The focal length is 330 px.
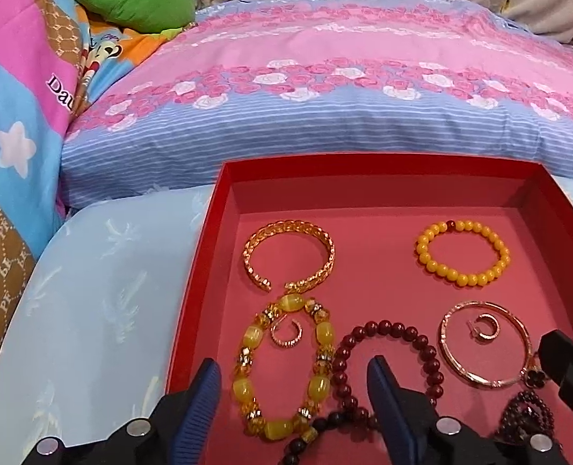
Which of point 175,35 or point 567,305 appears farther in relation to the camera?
point 175,35

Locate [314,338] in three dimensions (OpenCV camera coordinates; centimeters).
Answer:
(1.6, 5.9, 17.7)

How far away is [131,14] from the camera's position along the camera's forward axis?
53.9 centimetres

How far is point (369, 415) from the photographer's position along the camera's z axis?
5.51 inches

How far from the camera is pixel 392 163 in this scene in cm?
21.4

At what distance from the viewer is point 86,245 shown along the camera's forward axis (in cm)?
25.9

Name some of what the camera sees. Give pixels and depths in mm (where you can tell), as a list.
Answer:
- small hoop earring (287, 334)
- red tray (206, 272): 174 mm
- amber bead bracelet (254, 390)
- dark red bead bracelet (399, 336)
- gold cuff (289, 258): 217 mm
- yellow bead bracelet (464, 253)

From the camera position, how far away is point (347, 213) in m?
0.24

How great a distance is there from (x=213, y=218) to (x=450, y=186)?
168 mm

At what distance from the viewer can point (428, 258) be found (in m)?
0.20

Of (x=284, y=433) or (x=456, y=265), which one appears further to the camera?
(x=456, y=265)

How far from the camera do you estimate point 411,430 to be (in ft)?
0.22

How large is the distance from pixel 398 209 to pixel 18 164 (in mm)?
355

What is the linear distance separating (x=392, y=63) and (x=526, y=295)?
1.081 ft

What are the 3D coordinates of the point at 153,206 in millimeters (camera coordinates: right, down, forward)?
(-119, -26, 280)

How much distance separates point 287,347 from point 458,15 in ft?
3.07

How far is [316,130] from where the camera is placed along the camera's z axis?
0.978ft

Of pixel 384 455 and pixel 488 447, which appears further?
pixel 384 455
